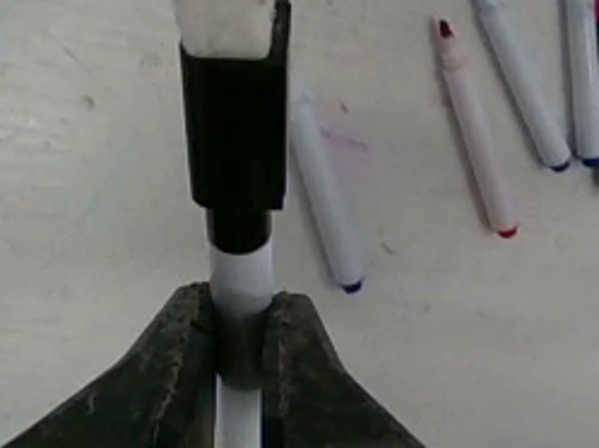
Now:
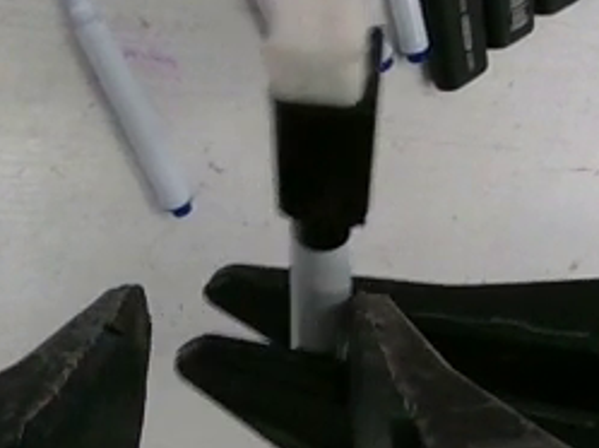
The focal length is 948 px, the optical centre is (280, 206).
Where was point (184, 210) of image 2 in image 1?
[354, 287]
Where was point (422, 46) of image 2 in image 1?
[598, 152]
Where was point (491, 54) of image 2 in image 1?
out of view
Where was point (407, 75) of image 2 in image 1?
[579, 178]
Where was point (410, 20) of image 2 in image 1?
[590, 126]
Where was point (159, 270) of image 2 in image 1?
hidden
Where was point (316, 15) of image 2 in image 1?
moved
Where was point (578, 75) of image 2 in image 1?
out of view
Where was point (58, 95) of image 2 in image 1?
hidden
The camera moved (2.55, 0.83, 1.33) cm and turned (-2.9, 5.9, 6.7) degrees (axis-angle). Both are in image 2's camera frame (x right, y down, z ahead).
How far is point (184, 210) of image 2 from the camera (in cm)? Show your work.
In image 1: (354, 287)
Lens distortion: small
With the camera's turn undone = (354, 287) rotated by (2.9, -5.9, -6.7) degrees = (262, 235)
Parallax in x = 262 - 184 = 78 px
Pixels from centre = 262 - 280 = -18 px
Depth = (focal length × move right - pixels from centre × move ahead) / parallax = (948 × 2.55 - (-18) × 1.33) / 78 = (2417.4 - (-23.94)) / 78 = 2441.34 / 78 = 31.3 cm
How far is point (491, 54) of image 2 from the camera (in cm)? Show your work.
In image 1: out of view, so can't triangulate
Depth by eye ≈ 37.0 cm
